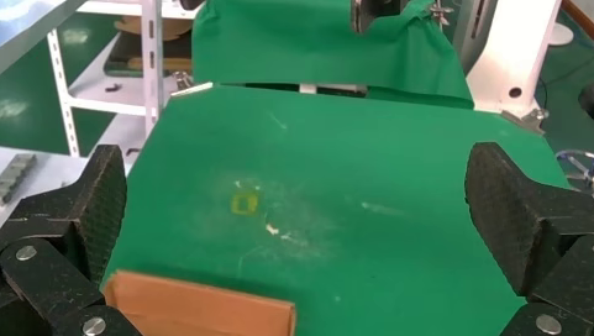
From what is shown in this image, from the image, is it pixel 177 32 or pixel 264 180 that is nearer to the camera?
pixel 264 180

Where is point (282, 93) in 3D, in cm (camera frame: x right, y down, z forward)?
(-2.6, -12.5, 88.9)

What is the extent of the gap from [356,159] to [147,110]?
341 millimetres

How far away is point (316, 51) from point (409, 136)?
588mm

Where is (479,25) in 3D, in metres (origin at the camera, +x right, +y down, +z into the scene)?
(0.616, -0.486, 1.836)

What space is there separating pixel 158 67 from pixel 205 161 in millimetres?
180

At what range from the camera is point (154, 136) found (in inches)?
30.09

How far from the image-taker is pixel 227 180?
27.78 inches

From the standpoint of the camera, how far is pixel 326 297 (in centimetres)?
58.0

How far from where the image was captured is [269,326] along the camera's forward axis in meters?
0.515

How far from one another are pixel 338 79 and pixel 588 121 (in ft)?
5.554

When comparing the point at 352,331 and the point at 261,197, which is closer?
the point at 352,331

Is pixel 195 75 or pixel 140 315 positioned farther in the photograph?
pixel 195 75

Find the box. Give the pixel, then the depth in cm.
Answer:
(208, 329), 52.6 cm

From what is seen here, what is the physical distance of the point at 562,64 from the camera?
3006 millimetres

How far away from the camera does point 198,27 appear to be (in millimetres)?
1326

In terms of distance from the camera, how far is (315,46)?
1.340m

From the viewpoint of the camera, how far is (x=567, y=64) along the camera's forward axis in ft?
9.879
